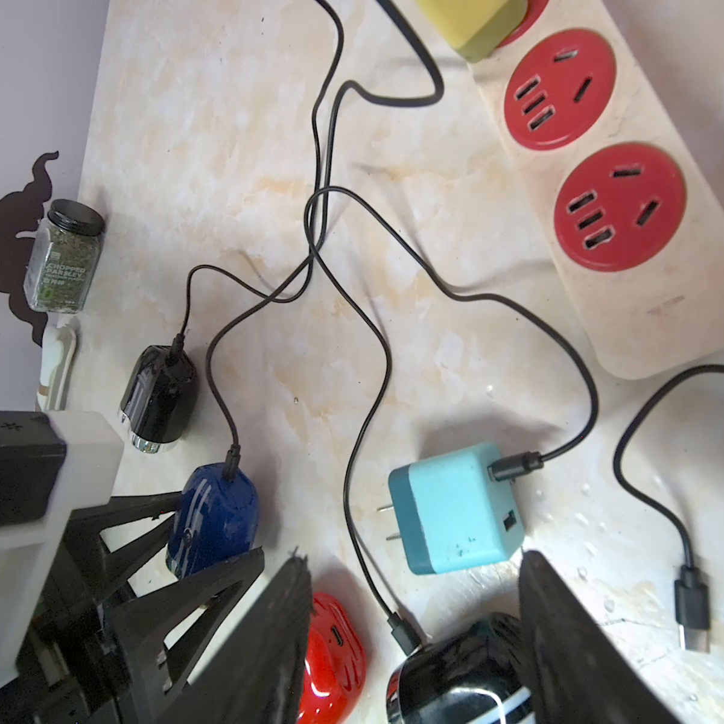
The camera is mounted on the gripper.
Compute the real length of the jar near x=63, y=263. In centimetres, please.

11.4

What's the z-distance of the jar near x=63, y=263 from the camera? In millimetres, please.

411

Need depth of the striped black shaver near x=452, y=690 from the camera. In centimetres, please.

15.2

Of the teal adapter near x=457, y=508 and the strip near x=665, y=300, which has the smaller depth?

strip

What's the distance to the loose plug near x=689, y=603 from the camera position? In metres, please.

0.133

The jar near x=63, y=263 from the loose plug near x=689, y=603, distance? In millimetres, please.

549

